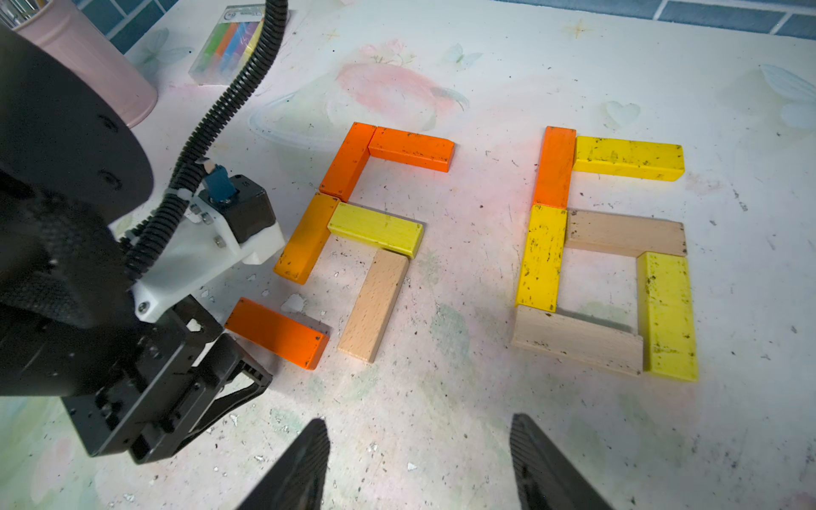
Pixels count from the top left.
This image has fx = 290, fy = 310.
How about the yellow bar near (536, 294), does it exceed 1.7 cm across?
Answer: yes
Measure longest side of the yellow block near (664, 284). I need it in cm. A rough figure will do.
Answer: approx. 9 cm
longest dimension the yellow bar near (536, 294)
I need it in cm. A rough figure will do.
Answer: approx. 9 cm
dist the yellow block near (664, 284) to the yellow bar near (536, 294) (cm)? A rough figure will do.
Answer: approx. 10 cm
